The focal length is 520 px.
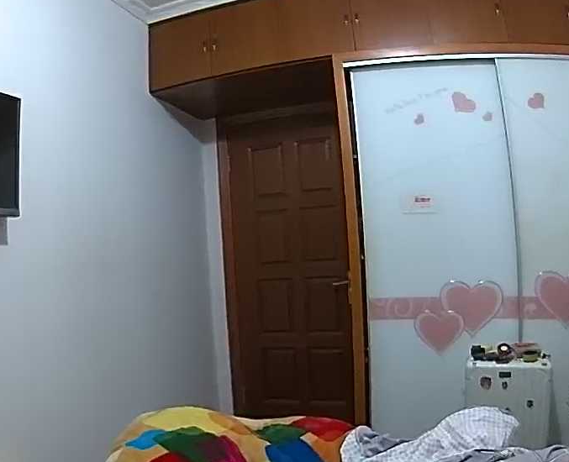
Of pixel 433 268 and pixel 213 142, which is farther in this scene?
pixel 213 142

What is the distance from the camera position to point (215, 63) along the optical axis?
2661 millimetres

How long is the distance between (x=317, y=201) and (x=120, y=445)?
2175 millimetres

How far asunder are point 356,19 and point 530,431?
202.9cm

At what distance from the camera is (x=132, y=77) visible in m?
2.59

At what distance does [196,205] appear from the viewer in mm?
3168

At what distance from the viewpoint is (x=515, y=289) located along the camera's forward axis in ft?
7.08

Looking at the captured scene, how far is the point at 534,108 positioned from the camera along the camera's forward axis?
7.169 ft

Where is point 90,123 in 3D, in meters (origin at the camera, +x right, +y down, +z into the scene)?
(-0.856, -0.523, 2.217)

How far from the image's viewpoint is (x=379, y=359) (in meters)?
2.33

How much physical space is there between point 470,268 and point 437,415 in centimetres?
68.9

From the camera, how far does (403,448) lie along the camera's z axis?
1178 millimetres

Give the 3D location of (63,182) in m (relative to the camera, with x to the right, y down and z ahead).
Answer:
(-0.888, -0.232, 1.995)

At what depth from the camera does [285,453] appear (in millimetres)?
1187

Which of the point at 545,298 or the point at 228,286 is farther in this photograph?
the point at 228,286

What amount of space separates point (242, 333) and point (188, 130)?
1319mm

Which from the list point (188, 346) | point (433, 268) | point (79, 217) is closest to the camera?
point (79, 217)

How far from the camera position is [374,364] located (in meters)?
2.33

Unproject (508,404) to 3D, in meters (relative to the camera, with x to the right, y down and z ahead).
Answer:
(0.880, 0.631, 1.807)

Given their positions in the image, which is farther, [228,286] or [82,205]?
[228,286]

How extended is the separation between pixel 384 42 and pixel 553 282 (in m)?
1.35

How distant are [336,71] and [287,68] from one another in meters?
0.28

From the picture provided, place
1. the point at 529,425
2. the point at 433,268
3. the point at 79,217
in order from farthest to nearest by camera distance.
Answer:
the point at 433,268, the point at 79,217, the point at 529,425
